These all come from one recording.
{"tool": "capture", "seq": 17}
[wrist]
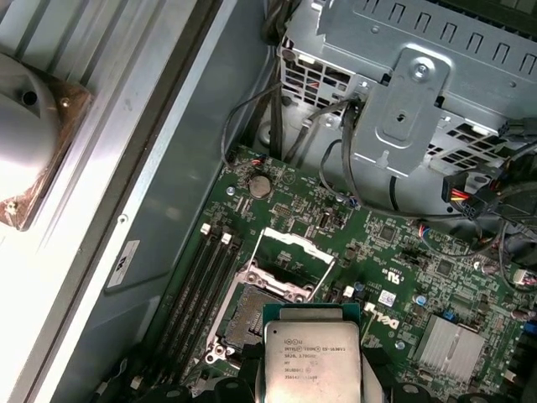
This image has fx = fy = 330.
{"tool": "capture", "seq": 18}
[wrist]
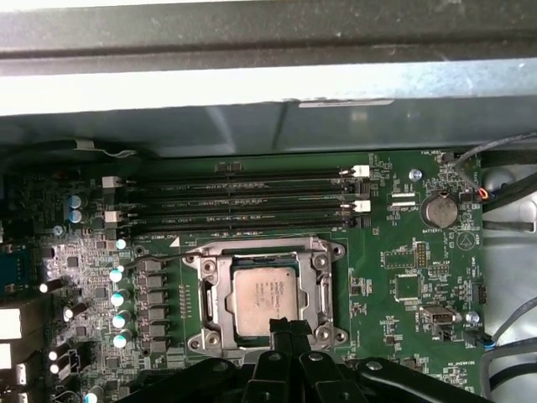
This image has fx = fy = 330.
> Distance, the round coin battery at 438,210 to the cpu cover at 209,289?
15 cm
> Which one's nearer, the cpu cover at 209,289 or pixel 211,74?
Pixel 211,74
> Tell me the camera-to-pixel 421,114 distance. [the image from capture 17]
22 cm
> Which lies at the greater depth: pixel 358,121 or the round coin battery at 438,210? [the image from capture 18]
The round coin battery at 438,210
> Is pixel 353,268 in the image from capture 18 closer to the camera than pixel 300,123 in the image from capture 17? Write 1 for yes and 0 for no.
1
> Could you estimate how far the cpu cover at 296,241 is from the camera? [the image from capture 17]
30 cm
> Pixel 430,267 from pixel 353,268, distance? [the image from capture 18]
5 cm
